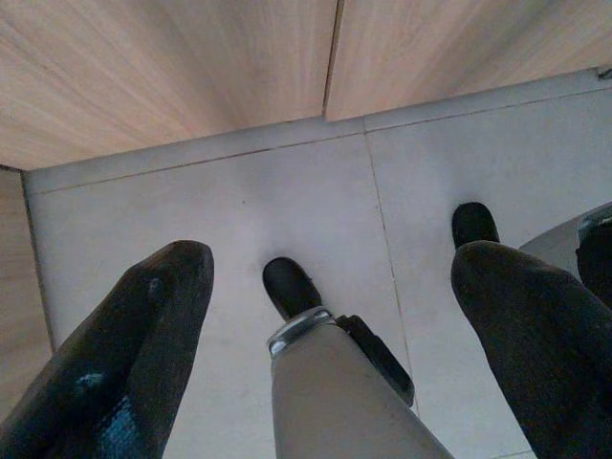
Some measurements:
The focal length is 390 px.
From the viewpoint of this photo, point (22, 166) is 59 cm away.
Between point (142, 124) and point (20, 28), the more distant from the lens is point (142, 124).
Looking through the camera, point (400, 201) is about 66 cm away.
